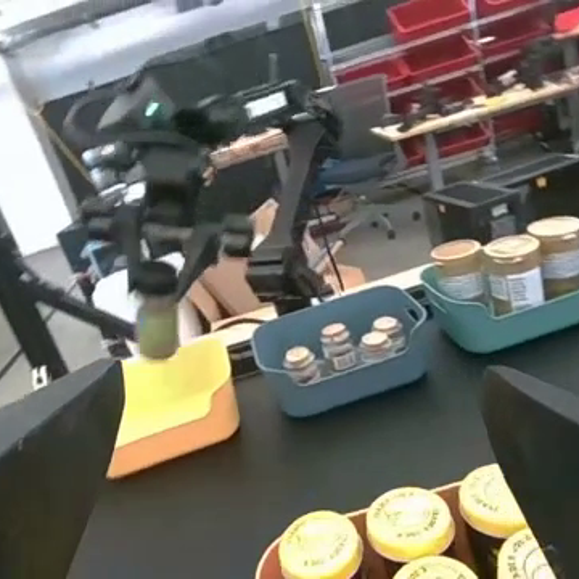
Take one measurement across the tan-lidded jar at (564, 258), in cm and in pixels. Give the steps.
Physical span ≈ 9.1 cm
Opposite edges: (553, 218), (573, 290)
Span in pixels = sqrt((573 - 553)^2 + (290 - 218)^2) = 75 px
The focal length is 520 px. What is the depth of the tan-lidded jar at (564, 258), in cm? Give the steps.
Depth = focal length * physical span / span in pixels = 520 * 9.1 / 75 = 63.1 cm
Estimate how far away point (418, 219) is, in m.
3.810
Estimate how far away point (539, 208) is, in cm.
247.0
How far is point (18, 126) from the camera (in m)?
4.720
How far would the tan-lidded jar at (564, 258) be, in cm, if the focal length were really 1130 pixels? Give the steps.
Depth = focal length * physical span / span in pixels = 1130 * 9.1 / 75 = 137.1 cm
